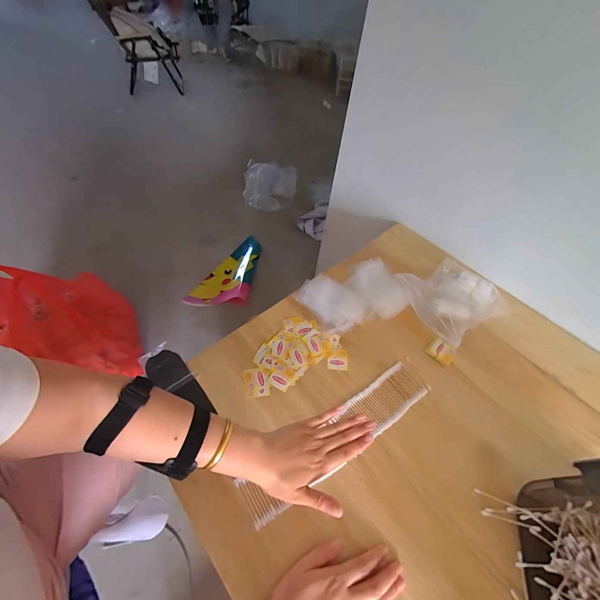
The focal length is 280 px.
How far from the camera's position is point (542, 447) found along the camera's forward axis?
18.35 inches

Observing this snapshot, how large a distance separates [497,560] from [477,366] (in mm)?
296

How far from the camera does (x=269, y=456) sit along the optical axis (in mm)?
367

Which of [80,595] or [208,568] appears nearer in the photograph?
[80,595]

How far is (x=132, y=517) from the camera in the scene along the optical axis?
554 mm

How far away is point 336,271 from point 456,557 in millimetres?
519

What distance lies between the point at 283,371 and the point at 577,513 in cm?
47.2

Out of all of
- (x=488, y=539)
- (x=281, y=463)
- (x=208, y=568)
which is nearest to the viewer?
(x=281, y=463)

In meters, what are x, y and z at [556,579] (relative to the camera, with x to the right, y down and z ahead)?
(0.329, 0.358, 0.364)

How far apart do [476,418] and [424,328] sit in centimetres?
18.4

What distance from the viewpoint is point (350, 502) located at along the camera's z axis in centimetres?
42.1

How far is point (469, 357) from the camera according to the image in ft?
1.870

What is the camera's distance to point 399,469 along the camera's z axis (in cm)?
45.5

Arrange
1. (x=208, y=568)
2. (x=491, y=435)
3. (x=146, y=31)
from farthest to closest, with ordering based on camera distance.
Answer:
(x=146, y=31) → (x=208, y=568) → (x=491, y=435)

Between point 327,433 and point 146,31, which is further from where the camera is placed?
point 146,31

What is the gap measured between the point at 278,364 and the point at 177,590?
683 mm

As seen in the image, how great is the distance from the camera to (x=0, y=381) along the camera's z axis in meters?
0.205

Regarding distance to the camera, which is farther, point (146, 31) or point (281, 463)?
point (146, 31)

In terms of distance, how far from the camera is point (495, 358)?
22.69 inches

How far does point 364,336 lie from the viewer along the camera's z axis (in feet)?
1.913

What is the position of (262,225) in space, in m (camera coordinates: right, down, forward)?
(-0.196, -0.394, 1.492)

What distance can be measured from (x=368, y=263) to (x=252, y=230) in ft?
3.244

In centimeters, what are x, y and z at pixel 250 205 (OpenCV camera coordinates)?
(-27.3, -52.4, 156.8)
